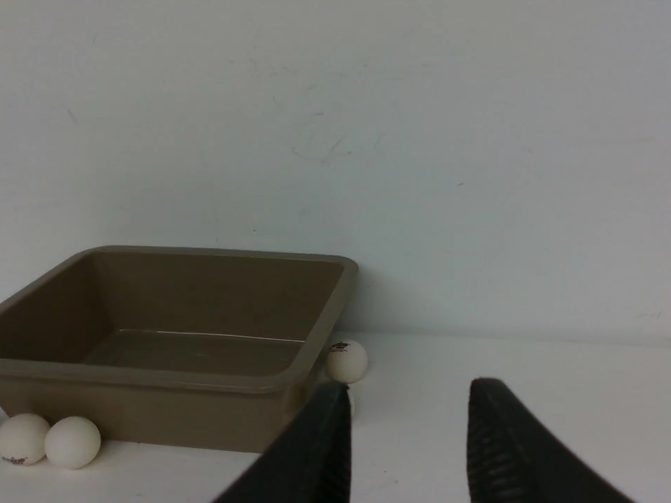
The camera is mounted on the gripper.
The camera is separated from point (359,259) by sixty-seven centimetres.
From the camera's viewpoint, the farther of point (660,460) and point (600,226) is point (600,226).
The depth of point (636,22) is fifty-two centimetres.
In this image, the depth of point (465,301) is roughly sixty-seven centimetres.
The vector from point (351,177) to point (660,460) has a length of thirty-seven centimetres.
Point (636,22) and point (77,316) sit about sixty centimetres from each other.
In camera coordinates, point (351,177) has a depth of sixty-four centimetres.
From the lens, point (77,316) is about sixty-eight centimetres away.
